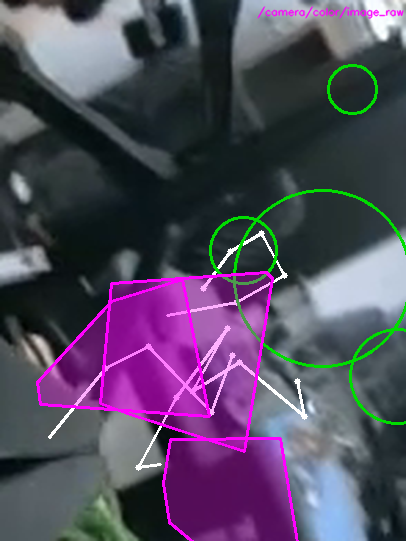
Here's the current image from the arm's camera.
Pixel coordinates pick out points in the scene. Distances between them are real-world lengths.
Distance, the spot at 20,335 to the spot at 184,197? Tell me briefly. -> Best guess: 0.233m.
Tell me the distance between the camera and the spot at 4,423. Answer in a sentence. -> It's roughly 0.080m from the lens.
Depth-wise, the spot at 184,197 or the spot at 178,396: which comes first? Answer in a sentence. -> It's the spot at 184,197.
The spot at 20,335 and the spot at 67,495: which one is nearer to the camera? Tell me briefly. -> Should be the spot at 67,495.
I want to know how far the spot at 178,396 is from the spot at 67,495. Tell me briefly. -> Straight line: 1.192m.
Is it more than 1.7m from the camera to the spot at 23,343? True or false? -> False.
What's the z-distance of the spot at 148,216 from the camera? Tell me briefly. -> About 0.890m.
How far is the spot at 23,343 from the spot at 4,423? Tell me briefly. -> Looks like 0.885m.
